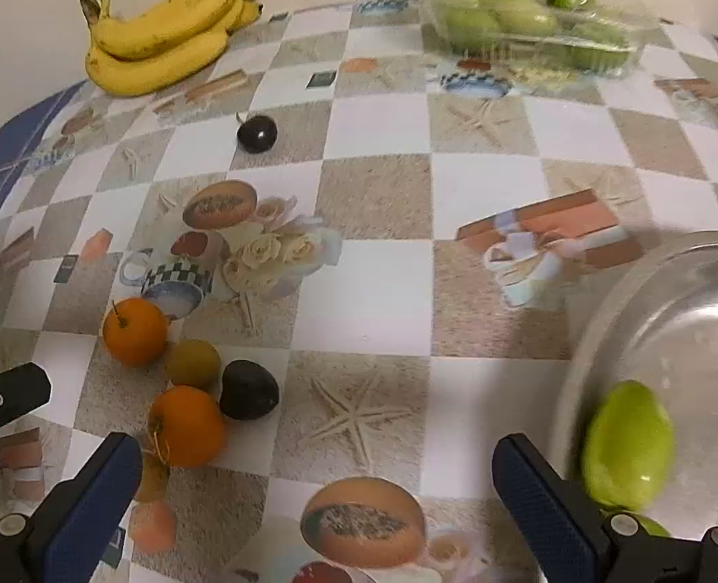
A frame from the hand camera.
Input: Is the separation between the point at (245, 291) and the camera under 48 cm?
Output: Yep
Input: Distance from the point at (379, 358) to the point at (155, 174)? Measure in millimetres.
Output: Straight line: 223 mm.
